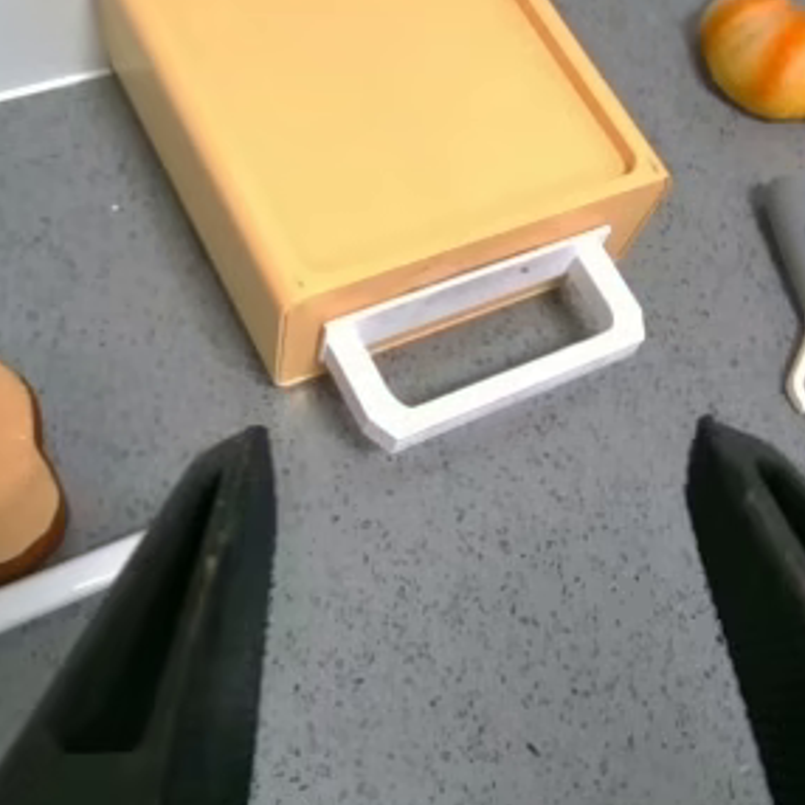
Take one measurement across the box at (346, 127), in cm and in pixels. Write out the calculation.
Real size ≈ 20.0 cm
Endpoints: (177, 194), (575, 37)
Size in the image = √((575 − 177)² + (194 − 37)²) = 428 px
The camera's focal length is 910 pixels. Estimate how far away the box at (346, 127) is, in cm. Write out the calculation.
Depth = focal length × real size / size in the image = 910 × 20.0 / 428 = 42.5 cm
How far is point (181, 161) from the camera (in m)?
0.404
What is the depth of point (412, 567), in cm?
40.6
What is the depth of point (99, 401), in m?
0.406
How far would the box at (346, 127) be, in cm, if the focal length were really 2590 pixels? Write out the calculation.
Depth = focal length × real size / size in the image = 2590 × 20.0 / 428 = 121.0 cm
